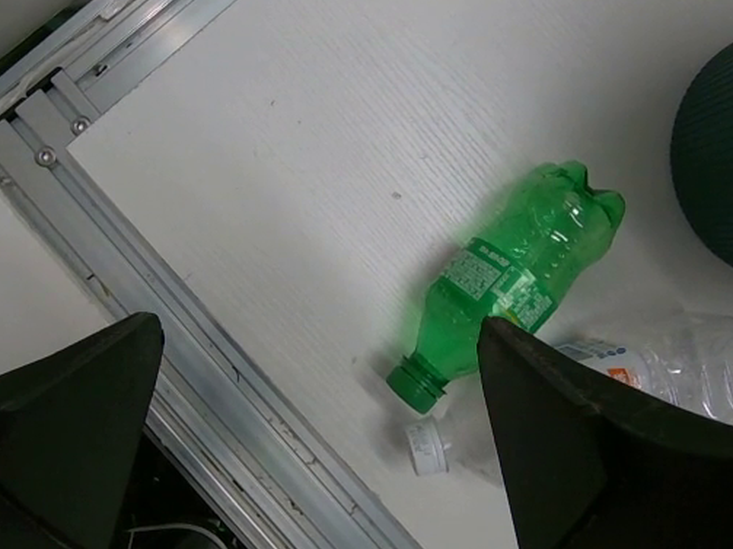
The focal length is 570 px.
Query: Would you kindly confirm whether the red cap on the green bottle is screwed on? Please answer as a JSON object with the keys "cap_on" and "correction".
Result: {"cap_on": true, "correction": "The cap on the green bottle is green, not red."}
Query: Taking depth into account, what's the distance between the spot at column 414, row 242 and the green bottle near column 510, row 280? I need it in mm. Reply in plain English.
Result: In the real scene, the spot at column 414, row 242 and the green bottle near column 510, row 280 are separated by 74 mm, point to point.
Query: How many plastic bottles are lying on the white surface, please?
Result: Two bottles.
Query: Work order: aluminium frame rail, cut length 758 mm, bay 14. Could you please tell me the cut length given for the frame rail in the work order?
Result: The cut length given is 758 mm.
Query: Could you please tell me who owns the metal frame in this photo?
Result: The photo can't show that.
